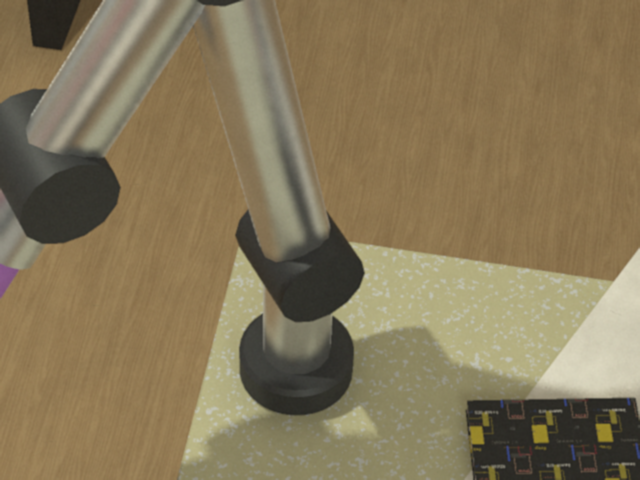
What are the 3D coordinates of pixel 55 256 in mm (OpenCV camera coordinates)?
(-361, 23, 2492)

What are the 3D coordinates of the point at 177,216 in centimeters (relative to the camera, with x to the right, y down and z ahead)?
(-19.8, -3.3, 254.4)

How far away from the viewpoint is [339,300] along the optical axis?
145.3 cm

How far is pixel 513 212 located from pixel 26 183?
141.7cm

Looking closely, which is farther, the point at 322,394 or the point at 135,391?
the point at 135,391

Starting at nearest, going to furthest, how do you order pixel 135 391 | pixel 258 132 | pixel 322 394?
1. pixel 258 132
2. pixel 322 394
3. pixel 135 391

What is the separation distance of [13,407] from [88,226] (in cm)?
110.0

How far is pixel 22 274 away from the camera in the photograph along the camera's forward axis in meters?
2.470

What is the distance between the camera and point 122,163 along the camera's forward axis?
2.606 m

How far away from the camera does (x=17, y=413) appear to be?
2323mm

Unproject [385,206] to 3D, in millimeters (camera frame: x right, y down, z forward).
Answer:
(92, -47, 2567)

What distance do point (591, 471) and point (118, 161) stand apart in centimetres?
125.8

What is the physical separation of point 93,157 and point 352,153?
140.6 centimetres

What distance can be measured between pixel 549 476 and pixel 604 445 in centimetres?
5.8

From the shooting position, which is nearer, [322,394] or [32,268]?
[322,394]

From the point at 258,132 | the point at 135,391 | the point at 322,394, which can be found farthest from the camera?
the point at 135,391

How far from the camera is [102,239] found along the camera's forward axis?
8.246ft

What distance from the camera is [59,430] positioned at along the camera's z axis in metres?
2.308

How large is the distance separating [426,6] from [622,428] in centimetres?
141.1

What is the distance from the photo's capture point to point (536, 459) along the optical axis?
4.937ft

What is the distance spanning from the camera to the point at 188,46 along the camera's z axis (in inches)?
108.81

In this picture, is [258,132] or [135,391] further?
[135,391]

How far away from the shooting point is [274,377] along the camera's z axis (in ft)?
5.009
